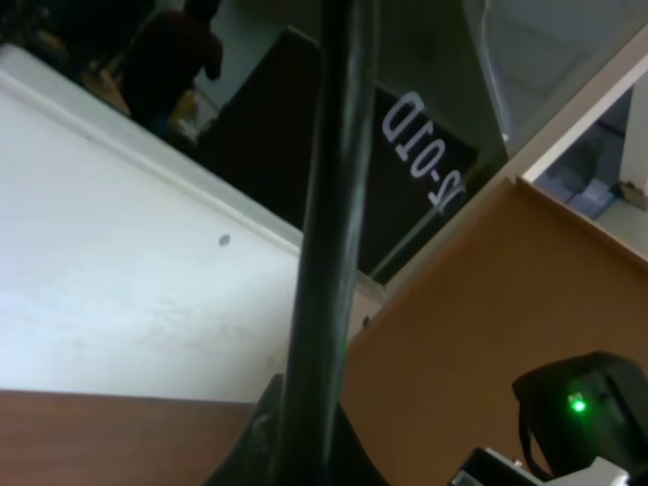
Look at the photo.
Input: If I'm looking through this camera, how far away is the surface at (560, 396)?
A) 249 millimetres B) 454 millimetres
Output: A
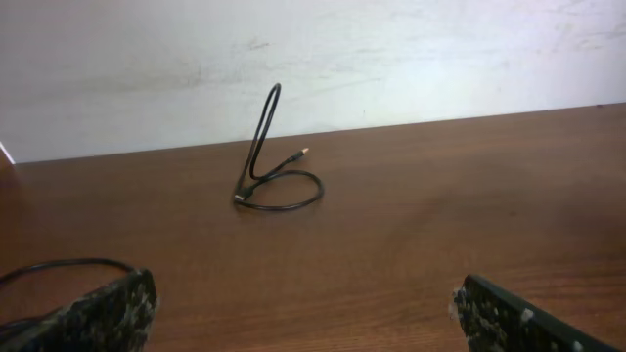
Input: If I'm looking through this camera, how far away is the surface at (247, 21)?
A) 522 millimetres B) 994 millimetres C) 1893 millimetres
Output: A
